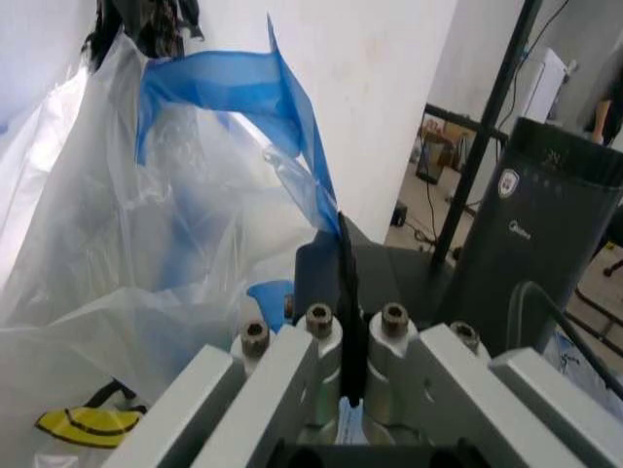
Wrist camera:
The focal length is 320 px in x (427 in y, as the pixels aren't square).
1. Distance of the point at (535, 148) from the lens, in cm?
59
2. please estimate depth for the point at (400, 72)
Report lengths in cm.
53
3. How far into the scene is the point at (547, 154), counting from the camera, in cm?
57
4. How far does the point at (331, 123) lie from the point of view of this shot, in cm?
47
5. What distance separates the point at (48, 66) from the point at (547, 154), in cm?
72
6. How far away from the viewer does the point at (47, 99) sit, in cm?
24
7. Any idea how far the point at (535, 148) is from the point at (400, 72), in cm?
29
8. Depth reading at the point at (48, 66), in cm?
25
